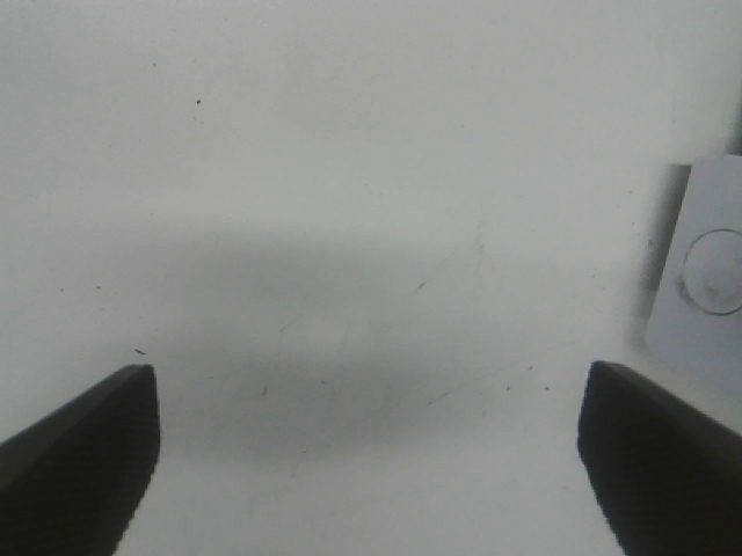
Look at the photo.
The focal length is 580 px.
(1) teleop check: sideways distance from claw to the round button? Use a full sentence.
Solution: Laterally, the round button lies away from the gripper tips by 0.149 metres to the right.
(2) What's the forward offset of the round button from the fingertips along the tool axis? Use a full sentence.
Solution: Only counting the approach direction, the round button is forward of the fingertip plane by 0.127 metres.
